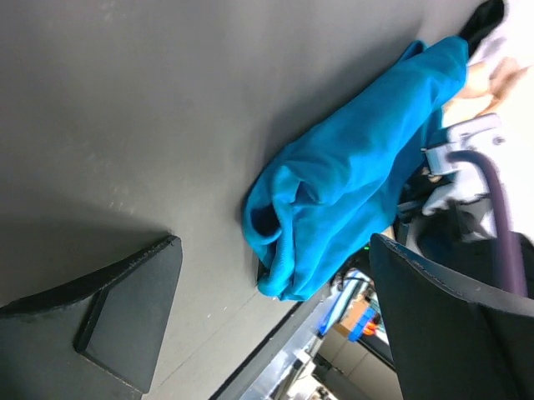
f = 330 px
Approach-axis distance from fingertips to the blue cloth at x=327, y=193, please. Give it in centimeters.
3.0
How far must the arm move sideways so the gripper is aligned with the blue cloth (centimeters)?
right 2.8
